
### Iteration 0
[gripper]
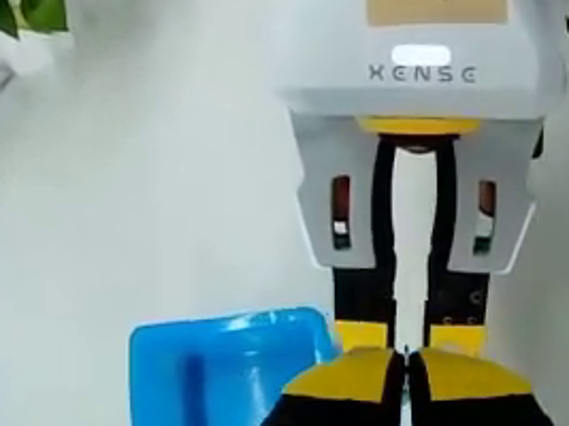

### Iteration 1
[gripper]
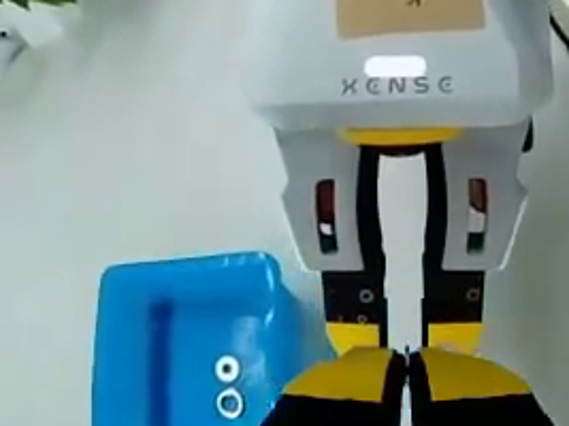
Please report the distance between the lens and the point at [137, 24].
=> 51.5 cm
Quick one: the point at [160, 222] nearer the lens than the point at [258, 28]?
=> nope
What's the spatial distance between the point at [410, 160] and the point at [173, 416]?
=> 24.0 cm
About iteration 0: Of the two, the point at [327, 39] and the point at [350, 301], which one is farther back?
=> the point at [350, 301]
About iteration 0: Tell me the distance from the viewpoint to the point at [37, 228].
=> 40.6 cm
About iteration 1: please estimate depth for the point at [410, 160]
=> 30.5 cm
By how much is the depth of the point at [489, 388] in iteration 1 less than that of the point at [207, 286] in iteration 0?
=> 23.9 cm
